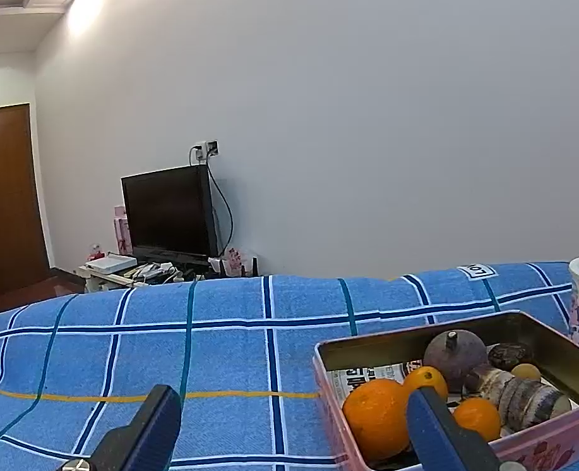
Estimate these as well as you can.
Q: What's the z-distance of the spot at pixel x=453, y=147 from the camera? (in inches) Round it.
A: 47 inches.
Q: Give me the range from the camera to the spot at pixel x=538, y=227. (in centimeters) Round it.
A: 104 centimeters.
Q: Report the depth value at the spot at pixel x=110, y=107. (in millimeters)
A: 2512 millimeters.
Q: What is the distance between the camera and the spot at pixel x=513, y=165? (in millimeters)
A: 1068 millimeters.
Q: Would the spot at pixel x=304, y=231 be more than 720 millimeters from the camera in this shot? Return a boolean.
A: True
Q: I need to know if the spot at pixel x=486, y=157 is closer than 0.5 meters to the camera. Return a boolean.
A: False
